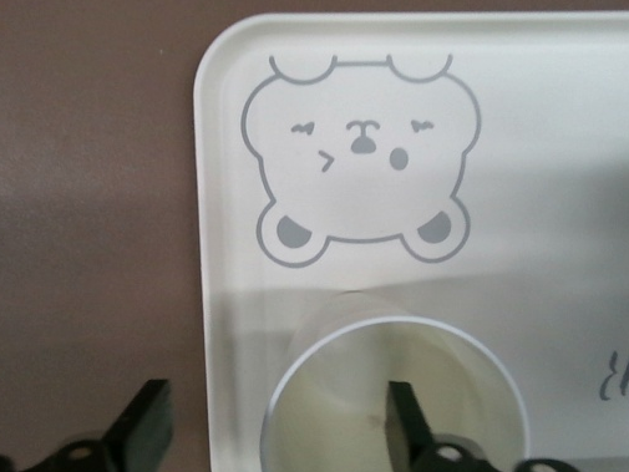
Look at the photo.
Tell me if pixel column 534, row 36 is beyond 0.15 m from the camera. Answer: Yep
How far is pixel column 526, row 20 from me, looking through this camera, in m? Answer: Roughly 0.202 m
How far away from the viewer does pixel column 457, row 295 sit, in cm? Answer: Roughly 21.8 cm
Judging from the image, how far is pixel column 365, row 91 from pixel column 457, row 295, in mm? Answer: Roughly 99 mm
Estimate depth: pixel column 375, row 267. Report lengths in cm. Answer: Roughly 21.4 cm
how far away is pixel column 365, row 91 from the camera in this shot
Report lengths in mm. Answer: Roughly 207 mm
